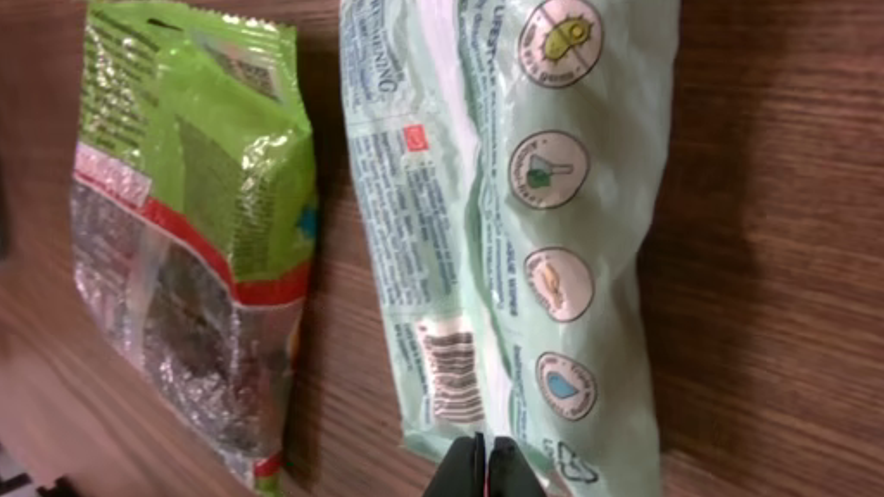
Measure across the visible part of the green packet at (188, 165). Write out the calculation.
Real span: about 14.9 cm
Endpoints: (172, 2), (216, 450)
Span in the image = sqrt((216 - 172)^2 + (450 - 2)^2) = 450 px
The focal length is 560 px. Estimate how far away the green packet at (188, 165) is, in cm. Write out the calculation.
Distance = focal length * real span / span in the image = 560 * 14.9 / 450 = 18.5 cm
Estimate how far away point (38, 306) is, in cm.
38.8
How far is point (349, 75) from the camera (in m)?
0.118
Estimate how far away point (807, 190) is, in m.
0.095
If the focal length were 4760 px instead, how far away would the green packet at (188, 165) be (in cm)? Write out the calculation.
Distance = focal length * real span / span in the image = 4760 * 14.9 / 450 = 157.6 cm
